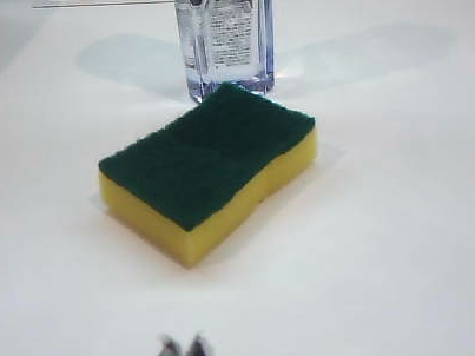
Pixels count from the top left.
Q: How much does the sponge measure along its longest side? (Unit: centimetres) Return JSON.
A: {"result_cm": 10.6}
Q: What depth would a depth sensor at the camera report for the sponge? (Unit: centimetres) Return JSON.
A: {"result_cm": 26.7}
